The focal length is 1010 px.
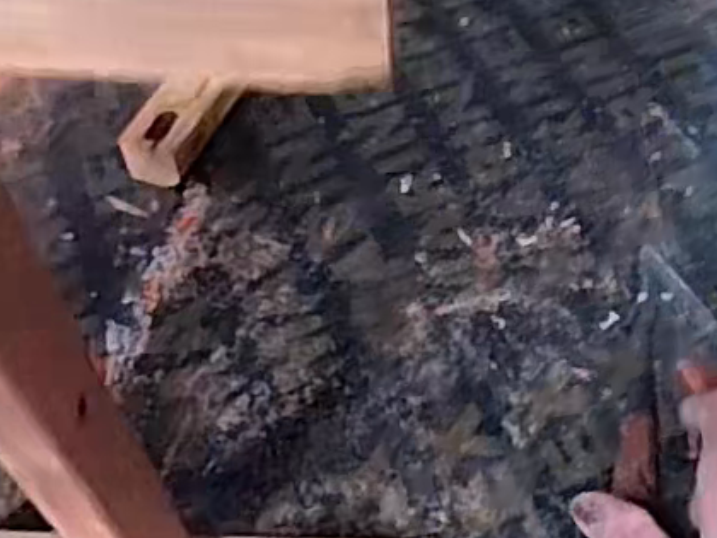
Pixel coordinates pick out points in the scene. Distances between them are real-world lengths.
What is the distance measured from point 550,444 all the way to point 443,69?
0.239 meters

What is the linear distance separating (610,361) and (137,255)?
0.775 ft

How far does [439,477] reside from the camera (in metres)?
0.447

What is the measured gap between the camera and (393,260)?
1.682ft

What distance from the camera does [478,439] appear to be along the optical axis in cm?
45.6

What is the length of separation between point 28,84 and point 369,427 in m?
0.276

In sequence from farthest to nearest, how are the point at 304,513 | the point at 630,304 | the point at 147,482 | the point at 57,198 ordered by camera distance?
the point at 57,198, the point at 630,304, the point at 304,513, the point at 147,482

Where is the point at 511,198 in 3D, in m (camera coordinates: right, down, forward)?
(0.081, -0.037, 0.529)

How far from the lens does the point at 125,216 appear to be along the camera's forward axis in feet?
1.757

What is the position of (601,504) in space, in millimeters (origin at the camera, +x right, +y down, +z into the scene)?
(96, 93, 394)

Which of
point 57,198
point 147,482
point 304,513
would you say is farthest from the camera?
point 57,198

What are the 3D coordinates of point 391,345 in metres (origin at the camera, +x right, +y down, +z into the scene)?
(0.017, 0.036, 0.485)

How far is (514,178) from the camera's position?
53.6cm

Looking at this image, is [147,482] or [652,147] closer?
[147,482]

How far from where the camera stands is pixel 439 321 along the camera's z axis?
0.492m

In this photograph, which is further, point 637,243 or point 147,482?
point 637,243

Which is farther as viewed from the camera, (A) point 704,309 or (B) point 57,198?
(B) point 57,198

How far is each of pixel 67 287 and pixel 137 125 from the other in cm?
8.8

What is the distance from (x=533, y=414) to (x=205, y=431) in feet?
0.476

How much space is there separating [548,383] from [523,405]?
1.7 cm

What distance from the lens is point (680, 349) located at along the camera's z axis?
0.469 m

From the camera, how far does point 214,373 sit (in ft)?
1.584

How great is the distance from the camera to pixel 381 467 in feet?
1.479
